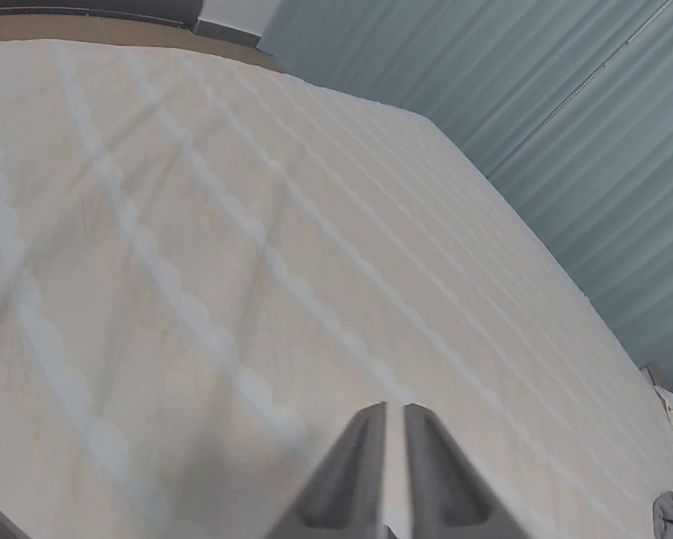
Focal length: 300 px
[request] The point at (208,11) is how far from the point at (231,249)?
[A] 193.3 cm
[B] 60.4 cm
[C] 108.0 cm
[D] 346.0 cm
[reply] [A]
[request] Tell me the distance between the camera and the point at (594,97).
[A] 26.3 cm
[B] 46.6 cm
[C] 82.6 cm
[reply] [C]
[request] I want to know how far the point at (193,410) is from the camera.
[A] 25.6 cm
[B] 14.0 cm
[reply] [B]
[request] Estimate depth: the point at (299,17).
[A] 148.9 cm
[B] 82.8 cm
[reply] [A]
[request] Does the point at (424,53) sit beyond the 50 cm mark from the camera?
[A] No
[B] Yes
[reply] [B]
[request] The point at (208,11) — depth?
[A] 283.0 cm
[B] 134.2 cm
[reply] [B]
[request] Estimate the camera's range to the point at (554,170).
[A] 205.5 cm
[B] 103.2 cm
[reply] [B]
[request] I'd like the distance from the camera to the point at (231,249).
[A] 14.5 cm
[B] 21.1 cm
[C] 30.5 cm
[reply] [B]
